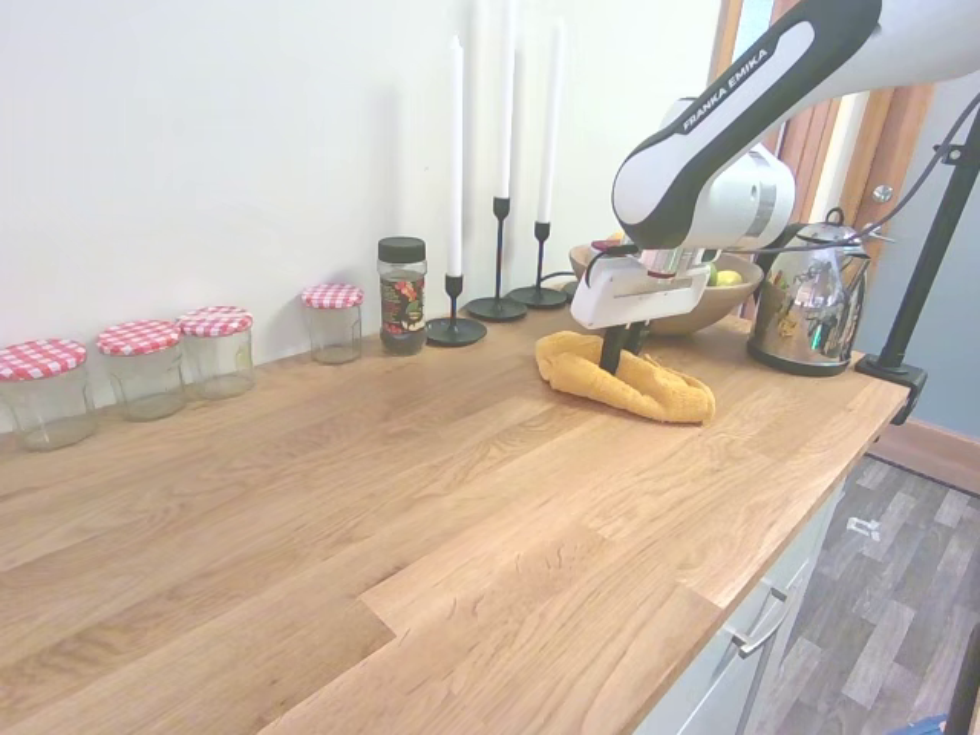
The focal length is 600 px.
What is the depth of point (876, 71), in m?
0.404
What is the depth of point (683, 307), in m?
0.771
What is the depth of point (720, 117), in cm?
46.6
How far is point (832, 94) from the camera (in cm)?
42.3
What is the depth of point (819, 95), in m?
0.424
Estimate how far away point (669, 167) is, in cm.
50.6
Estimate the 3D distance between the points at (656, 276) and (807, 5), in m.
0.315
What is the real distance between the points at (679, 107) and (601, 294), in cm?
20.4
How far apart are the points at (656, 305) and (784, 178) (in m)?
0.216
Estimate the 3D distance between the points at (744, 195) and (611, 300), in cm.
18.7
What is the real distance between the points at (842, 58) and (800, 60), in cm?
2.6
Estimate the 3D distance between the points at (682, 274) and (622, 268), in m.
0.107
